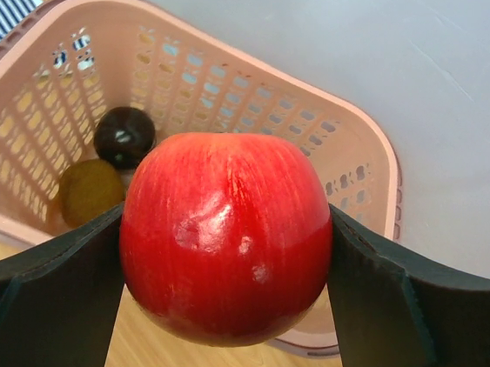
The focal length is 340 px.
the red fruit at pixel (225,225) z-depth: 9.4 cm
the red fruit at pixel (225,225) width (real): 7.0 cm
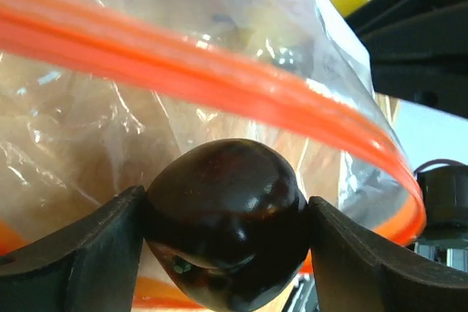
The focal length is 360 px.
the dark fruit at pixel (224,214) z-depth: 10.8 cm
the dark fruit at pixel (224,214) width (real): 5.5 cm
